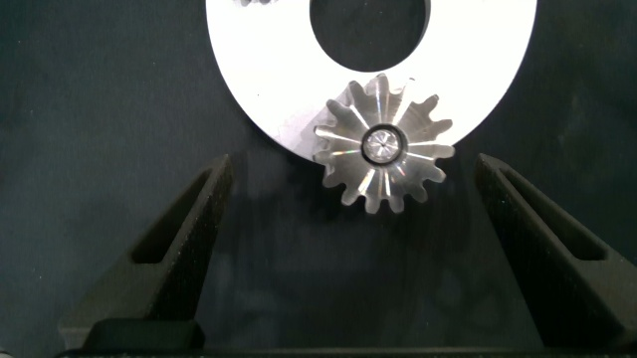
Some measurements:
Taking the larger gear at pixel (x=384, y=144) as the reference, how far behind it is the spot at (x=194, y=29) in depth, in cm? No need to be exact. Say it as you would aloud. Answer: three centimetres
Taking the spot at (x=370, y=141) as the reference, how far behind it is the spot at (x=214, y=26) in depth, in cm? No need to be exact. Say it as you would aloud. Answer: two centimetres
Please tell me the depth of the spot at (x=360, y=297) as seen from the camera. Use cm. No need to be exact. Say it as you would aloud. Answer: seventeen centimetres
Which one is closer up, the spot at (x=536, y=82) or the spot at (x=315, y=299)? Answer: the spot at (x=536, y=82)
